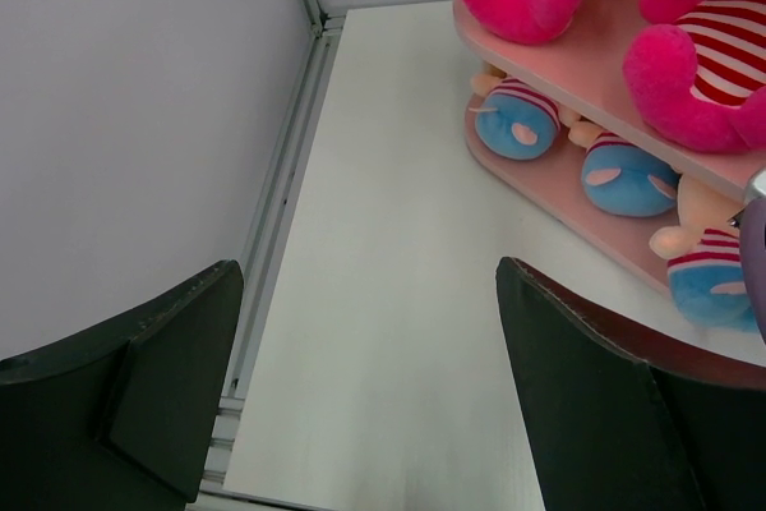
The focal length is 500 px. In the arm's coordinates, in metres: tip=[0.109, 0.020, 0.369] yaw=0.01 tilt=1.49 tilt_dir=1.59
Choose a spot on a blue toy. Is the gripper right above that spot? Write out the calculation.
Blue toy: pixel (517, 120)
Where the gripper would land: (457, 463)
Offset right in the image ≈ 0.099 m
Offset up in the image ≈ 0.298 m
Image right, in the arm's axes = (cos(yaw), sin(yaw)) = (cos(0.01), sin(0.01)) = (1.000, 0.010)
Image up, in the arm's axes = (-sin(yaw), cos(yaw)) = (-0.010, 1.000)
Move = offset right × image right + offset up × image up = 0.099 × (1.000, 0.010) + 0.298 × (-0.010, 1.000) = (0.096, 0.299) m
New position = tip + move = (0.109, 0.020) + (0.096, 0.299) = (0.205, 0.319) m
Distance to move = √(0.096² + 0.299²) = 0.314 m
Lined up (within 0.02 m)? 0.314 ≥ 0.02, so no
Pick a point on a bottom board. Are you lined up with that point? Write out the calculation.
Bottom board: pixel (545, 180)
Where the gripper would land: (457, 463)
Offset right in the image ≈ 0.125 m
Offset up in the image ≈ 0.269 m
Image right, in the arm's axes = (cos(yaw), sin(yaw)) = (cos(0.01), sin(0.01)) = (1.000, 0.010)
Image up, in the arm's axes = (-sin(yaw), cos(yaw)) = (-0.010, 1.000)
Move = offset right × image right + offset up × image up = 0.125 × (1.000, 0.010) + 0.269 × (-0.010, 1.000) = (0.122, 0.270) m
New position = tip + move = (0.109, 0.020) + (0.122, 0.270) = (0.231, 0.290) m
Distance to move = √(0.122² + 0.270²) = 0.296 m
Lined up (within 0.02 m)? 0.296 ≥ 0.02, so no
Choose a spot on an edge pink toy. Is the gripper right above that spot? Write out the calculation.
Edge pink toy: pixel (696, 65)
Where the gripper would land: (457, 463)
Offset right in the image ≈ 0.177 m
Offset up in the image ≈ 0.166 m
Image right, in the arm's axes = (cos(yaw), sin(yaw)) = (cos(0.01), sin(0.01)) = (1.000, 0.010)
Image up, in the arm's axes = (-sin(yaw), cos(yaw)) = (-0.010, 1.000)
Move = offset right × image right + offset up × image up = 0.177 × (1.000, 0.010) + 0.166 × (-0.010, 1.000) = (0.175, 0.168) m
New position = tip + move = (0.109, 0.020) + (0.175, 0.168) = (0.284, 0.188) m
Distance to move = √(0.175² + 0.168²) = 0.243 m
Lined up (within 0.02 m)? 0.243 ≥ 0.02, so no
